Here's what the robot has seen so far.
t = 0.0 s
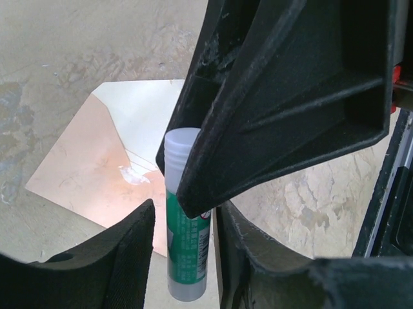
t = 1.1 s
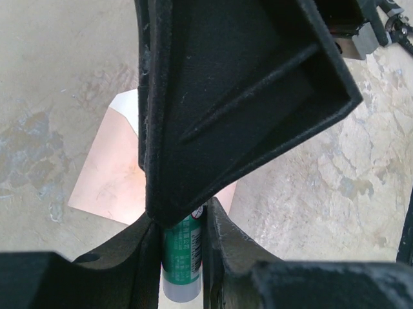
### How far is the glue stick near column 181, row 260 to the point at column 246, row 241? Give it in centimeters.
3.7

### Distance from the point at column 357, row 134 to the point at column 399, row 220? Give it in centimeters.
11.8

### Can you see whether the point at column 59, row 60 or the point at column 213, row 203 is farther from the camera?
point at column 59, row 60

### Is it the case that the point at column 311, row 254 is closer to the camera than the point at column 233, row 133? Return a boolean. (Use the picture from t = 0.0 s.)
False

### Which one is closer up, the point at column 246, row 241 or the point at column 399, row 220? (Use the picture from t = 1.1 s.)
point at column 246, row 241

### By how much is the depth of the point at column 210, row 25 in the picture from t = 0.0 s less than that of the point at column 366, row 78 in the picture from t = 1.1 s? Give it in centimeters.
27.3

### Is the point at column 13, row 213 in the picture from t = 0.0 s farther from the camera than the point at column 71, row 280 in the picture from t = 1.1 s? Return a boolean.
True

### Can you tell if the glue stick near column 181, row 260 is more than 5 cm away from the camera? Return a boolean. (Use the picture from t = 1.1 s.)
True

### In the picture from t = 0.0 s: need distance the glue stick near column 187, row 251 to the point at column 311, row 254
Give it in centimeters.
28.7

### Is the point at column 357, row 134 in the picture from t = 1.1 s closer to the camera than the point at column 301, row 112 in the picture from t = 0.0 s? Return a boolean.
False

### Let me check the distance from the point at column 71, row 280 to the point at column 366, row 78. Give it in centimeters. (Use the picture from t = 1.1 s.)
43.5

